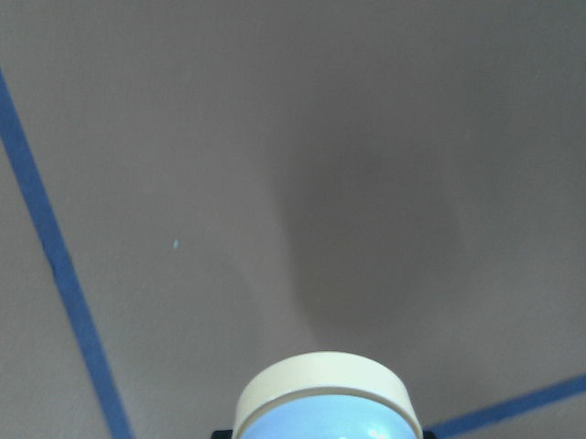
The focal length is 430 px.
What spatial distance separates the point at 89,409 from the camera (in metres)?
0.198

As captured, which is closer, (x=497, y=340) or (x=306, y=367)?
(x=306, y=367)

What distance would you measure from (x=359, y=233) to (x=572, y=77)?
11.9 cm

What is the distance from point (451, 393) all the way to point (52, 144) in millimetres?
217

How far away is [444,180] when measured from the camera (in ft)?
0.636

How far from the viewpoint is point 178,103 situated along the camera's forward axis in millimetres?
181

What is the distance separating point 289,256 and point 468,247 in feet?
0.274

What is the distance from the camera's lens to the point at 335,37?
7.12 inches

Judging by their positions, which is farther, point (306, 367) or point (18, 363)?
point (18, 363)

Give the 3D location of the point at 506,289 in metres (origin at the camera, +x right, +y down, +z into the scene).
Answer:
(0.102, 0.032, 0.203)

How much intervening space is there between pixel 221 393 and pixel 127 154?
0.118 m

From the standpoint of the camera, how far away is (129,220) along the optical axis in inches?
7.37

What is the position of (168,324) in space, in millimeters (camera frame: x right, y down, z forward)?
(-57, 47, 195)

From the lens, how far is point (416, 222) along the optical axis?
0.196m

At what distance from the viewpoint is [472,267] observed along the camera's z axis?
20.1 cm

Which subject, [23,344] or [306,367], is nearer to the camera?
[306,367]

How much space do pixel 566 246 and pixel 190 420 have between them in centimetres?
19.7

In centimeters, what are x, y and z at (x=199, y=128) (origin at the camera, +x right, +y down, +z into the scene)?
(-4.1, -4.0, 18.3)

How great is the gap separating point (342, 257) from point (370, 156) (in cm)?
4.7

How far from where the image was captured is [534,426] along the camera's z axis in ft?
0.700

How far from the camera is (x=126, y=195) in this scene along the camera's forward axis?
0.186m

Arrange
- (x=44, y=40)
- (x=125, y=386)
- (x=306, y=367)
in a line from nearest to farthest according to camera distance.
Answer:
(x=306, y=367) < (x=44, y=40) < (x=125, y=386)

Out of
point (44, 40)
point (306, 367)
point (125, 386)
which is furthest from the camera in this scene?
point (125, 386)
